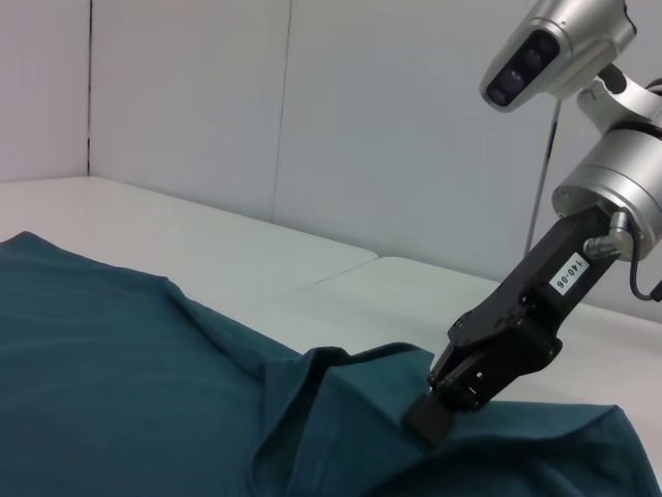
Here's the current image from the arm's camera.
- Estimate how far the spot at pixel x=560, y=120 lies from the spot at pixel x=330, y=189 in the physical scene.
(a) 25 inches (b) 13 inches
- b
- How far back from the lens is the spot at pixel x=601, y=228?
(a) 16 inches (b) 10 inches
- a
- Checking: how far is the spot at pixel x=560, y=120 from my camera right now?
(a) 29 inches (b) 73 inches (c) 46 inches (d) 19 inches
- a
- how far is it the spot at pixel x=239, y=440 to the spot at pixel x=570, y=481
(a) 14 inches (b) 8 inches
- b
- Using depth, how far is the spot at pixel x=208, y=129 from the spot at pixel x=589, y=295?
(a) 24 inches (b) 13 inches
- a
